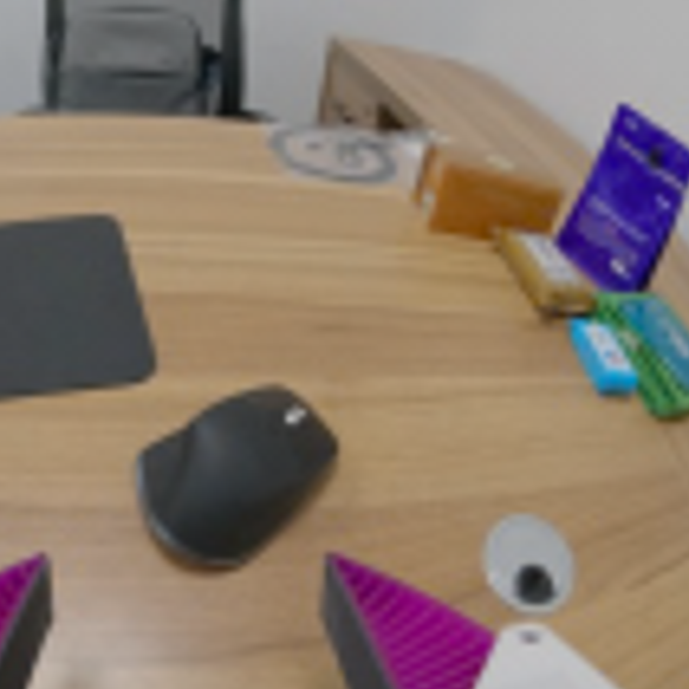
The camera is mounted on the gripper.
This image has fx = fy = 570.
pixel [451, 406] z distance from camera = 16 inches
pixel [523, 146] observed depth = 38 inches
more remote of pixel [386, 458] and pixel [321, 29] = Pixel [321, 29]
lens-to-pixel [302, 458] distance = 11 inches
deeper of pixel [48, 68] and pixel [107, 269] = Pixel [48, 68]
